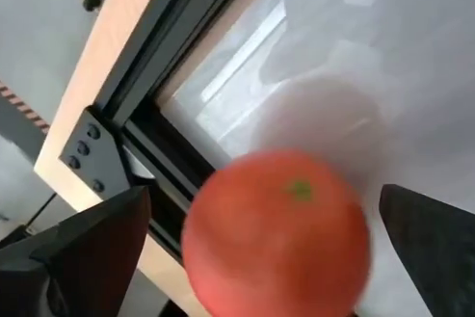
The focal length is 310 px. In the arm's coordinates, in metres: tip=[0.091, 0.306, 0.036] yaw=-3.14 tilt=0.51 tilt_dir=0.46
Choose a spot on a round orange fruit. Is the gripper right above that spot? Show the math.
Round orange fruit: pixel (277, 230)
Where the gripper would land: (265, 201)
Error right in the image ≈ 0.009 m
Error up in the image ≈ 0.001 m
Image right, in the arm's axes = (cos(yaw), sin(yaw)) = (cos(-3.14), sin(-3.14)) = (-1.000, -0.002)
Image up, in the arm's axes = (-sin(yaw), cos(yaw)) = (0.002, -1.000)
Move = error right · image right + error up · image up = 0.009 · (-1.000, -0.002) + 0.001 · (0.002, -1.000) = (-0.009, -0.001) m
New position = tip + move = (0.091, 0.306) + (-0.009, -0.001) = (0.082, 0.305) m
Distance to move = √((-0.009)² + (-0.001)²) = 0.009 m
Lined up (within 0.02 m)? 0.009 < 0.02, so yes
